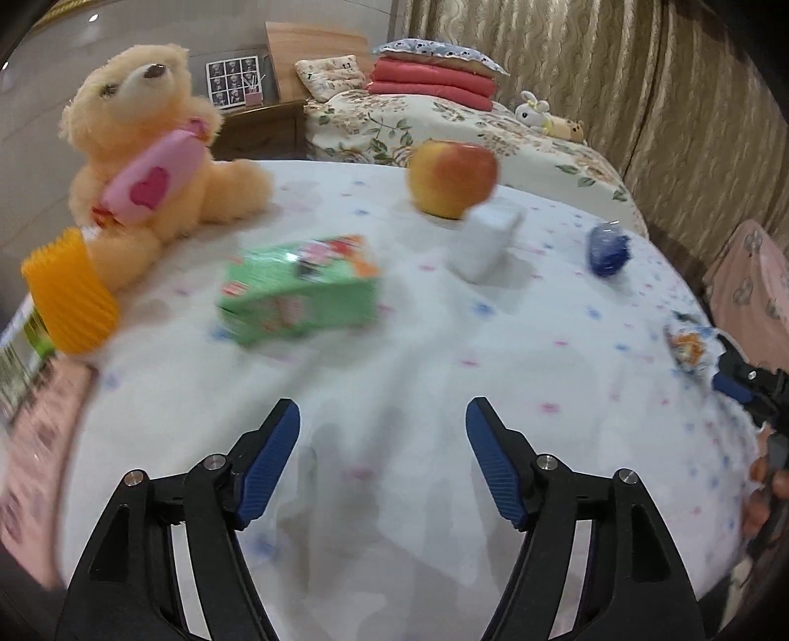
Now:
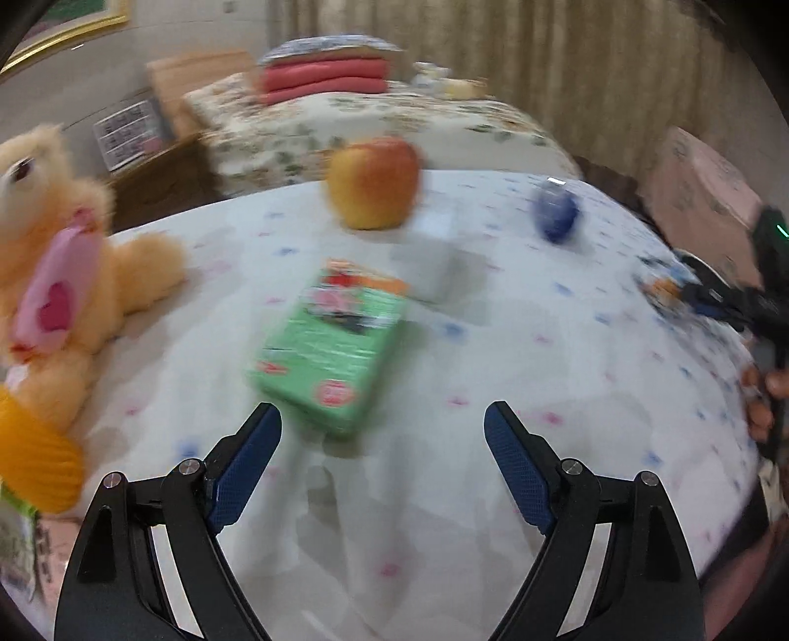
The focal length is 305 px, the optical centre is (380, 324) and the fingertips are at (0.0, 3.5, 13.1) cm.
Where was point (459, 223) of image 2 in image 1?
[518, 234]
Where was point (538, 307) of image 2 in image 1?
[564, 318]
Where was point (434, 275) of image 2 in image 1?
[480, 261]
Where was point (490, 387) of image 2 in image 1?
[500, 362]
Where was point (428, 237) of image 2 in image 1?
[484, 224]
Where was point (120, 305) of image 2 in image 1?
[200, 212]
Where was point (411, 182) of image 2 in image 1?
[486, 187]
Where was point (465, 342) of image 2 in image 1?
[490, 321]
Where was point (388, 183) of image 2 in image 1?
[466, 181]
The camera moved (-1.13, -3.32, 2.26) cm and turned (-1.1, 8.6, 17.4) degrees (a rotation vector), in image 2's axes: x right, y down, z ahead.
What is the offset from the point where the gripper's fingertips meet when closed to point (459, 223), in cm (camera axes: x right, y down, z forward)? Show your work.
Match in image 1: (518, 234)
Lens distortion: too large to triangulate
Depth ≈ 27.1 cm
Right of the camera ≈ 7.5 cm
Down from the camera ≈ -9.5 cm
From the fingertips = (right, down, depth) - fingertips = (7.5, -9.5, 27.1) - (0.0, 3.5, 13.1) = (7.5, -13.0, 14.0) cm
If I closed now, would that point be between the fingertips? no
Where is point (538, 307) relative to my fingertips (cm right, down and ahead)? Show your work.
Match in image 1: (564, 318)
Lens distortion: too large to triangulate
Depth ≈ 19.5 cm
Right of the camera ≈ 11.2 cm
Down from the camera ≈ -1.2 cm
From the fingertips = (right, down, depth) - fingertips = (11.2, -1.2, 19.5) - (0.0, 3.5, 13.1) = (11.2, -4.7, 6.4) cm
If I closed now, would that point be between the fingertips? no
